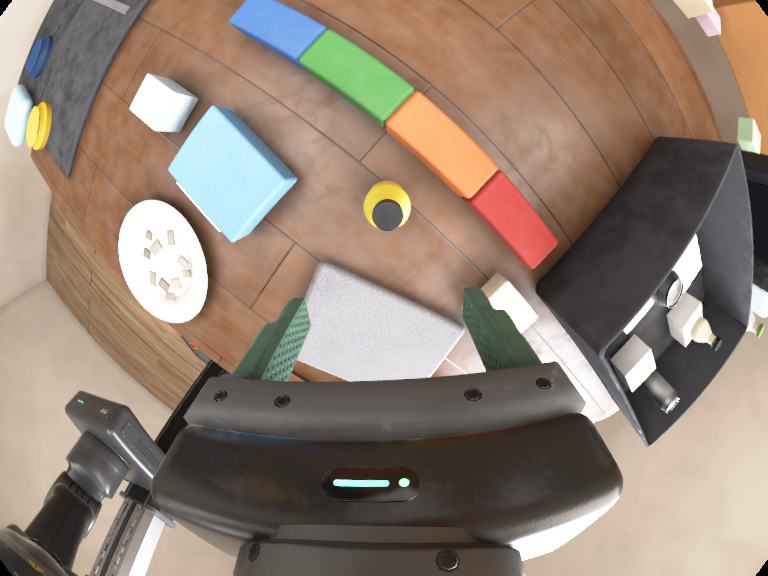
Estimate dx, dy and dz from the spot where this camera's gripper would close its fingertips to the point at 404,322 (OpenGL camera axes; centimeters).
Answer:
(2.9, -3.8, -24.4)

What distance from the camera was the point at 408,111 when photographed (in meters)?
0.262

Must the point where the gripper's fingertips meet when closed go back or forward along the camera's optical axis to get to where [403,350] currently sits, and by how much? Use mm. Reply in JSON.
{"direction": "forward", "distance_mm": 265}

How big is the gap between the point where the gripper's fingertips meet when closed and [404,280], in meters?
0.240

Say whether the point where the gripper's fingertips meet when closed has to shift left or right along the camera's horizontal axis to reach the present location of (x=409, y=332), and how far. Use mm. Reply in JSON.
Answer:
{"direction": "right", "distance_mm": 37}

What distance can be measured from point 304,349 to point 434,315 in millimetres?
208

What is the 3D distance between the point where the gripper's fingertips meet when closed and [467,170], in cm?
21.0

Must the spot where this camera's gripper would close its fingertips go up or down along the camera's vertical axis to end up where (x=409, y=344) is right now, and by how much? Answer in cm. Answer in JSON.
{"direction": "down", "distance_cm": 7.4}

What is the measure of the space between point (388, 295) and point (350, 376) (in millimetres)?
160

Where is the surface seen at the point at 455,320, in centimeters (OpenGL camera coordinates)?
(11.1, -5.0, -42.7)

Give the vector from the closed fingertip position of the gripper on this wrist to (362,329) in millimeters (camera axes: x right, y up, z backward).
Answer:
(-32, -50, -249)

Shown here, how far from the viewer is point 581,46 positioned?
0.242 m

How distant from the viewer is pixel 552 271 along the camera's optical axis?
14.93 inches

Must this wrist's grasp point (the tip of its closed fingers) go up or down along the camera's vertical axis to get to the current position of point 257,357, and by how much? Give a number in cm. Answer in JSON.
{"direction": "down", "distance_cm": 1.7}

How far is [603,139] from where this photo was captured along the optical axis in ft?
0.994

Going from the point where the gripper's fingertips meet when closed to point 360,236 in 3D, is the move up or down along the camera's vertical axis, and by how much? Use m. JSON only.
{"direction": "up", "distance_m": 0.081}

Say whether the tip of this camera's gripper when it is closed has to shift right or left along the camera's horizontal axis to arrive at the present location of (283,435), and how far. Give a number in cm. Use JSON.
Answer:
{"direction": "left", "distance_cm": 2.5}

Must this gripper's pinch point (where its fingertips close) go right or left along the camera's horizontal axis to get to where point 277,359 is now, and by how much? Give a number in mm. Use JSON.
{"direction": "left", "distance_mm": 46}

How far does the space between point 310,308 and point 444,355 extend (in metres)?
0.219

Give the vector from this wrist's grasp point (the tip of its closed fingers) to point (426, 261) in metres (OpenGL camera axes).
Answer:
(0.058, 0.048, -0.226)
